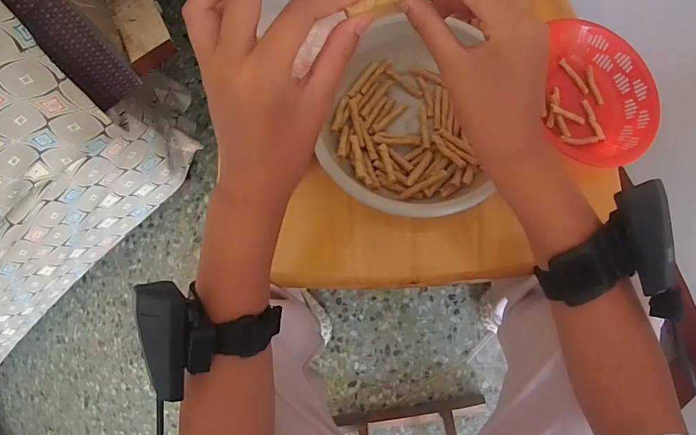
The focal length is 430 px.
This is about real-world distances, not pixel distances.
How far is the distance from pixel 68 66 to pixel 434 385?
2.635 feet

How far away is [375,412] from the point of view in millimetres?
821

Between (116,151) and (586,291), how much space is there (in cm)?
63.4

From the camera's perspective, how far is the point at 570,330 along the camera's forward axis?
25.2 cm

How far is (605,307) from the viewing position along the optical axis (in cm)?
23.3

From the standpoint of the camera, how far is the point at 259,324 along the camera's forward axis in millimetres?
271

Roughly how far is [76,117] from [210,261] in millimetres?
303

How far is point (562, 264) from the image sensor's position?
0.246 metres

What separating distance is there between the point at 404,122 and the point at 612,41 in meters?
0.255

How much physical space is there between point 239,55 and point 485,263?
305mm

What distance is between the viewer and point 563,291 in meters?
0.250

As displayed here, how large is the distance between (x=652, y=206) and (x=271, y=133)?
0.757 feet

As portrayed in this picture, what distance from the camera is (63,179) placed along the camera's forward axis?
54.2 cm

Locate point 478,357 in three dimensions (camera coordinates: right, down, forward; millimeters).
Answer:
(255, 278, 797)

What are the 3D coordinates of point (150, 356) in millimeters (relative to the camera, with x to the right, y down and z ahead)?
(-120, 81, 230)

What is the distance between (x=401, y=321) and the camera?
0.824m

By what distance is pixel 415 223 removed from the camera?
40.3 centimetres

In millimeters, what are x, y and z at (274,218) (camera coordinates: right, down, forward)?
(-45, 0, 262)
